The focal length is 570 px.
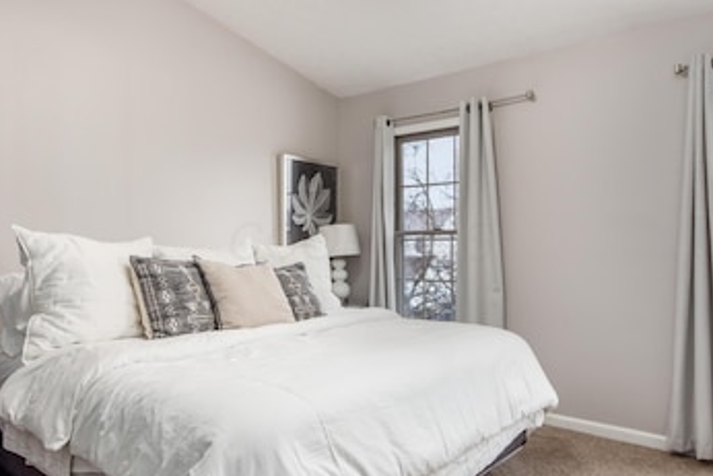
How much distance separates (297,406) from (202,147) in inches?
98.9

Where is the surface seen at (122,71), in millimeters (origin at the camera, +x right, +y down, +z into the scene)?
(-1356, -966, 3291)

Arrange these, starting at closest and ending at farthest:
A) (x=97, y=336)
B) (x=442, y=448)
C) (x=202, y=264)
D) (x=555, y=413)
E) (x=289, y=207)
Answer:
(x=442, y=448)
(x=97, y=336)
(x=202, y=264)
(x=555, y=413)
(x=289, y=207)

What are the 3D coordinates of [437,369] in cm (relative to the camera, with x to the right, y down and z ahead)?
(30, 49, 210)

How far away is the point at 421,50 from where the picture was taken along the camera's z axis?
147 inches

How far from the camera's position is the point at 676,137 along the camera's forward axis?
9.88 ft

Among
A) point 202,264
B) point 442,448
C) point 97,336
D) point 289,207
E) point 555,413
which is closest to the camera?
point 442,448

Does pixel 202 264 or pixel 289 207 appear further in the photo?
pixel 289 207

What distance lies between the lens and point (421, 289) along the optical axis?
4.21 metres

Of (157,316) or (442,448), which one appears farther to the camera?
(157,316)

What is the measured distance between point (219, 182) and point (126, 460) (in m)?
2.40

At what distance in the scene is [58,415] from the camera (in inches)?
74.6

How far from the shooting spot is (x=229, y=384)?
5.59 feet

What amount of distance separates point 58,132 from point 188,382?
1.94 metres

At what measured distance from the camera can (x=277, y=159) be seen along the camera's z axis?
4143mm

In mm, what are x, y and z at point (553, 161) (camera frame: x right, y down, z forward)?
(1205, -465, 3454)

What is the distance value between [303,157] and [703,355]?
288cm

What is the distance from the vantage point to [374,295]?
426 centimetres

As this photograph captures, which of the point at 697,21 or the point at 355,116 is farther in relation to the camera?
the point at 355,116

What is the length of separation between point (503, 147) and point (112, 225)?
96.1 inches

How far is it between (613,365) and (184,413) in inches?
103

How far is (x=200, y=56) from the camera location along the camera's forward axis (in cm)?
369

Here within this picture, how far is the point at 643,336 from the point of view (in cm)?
314
